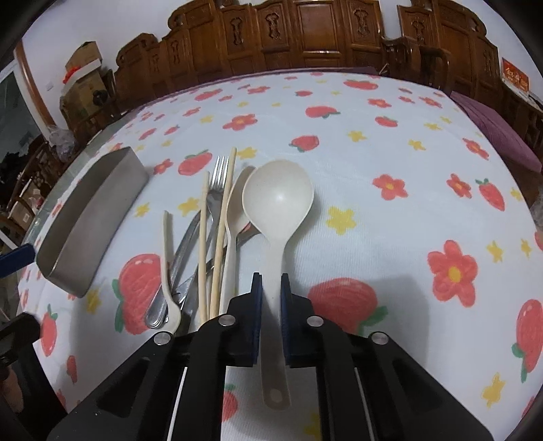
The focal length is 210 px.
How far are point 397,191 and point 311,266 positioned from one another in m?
0.11

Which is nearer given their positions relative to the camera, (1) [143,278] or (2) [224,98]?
(1) [143,278]

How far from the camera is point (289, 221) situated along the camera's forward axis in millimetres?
149

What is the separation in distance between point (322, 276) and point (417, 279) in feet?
0.24

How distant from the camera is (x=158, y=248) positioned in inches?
7.10

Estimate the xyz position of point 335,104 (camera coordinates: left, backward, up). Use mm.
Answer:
(-107, -288, 205)

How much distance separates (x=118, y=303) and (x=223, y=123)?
0.30 metres

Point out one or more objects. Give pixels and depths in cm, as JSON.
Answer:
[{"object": "ladle", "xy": [277, 200], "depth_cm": 15.8}]

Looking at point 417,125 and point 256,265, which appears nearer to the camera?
point 256,265

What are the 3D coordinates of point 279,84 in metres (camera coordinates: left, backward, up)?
(-0.020, -0.395, 0.329)

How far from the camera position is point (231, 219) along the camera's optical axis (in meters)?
0.16

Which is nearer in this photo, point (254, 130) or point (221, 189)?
point (221, 189)

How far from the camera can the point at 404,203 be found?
0.16 metres

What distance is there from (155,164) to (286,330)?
0.31 meters

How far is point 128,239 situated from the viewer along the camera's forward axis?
0.20 meters

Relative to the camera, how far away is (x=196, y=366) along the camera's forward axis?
0.05m

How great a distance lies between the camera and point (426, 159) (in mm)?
184

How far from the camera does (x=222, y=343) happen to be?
6.7 cm
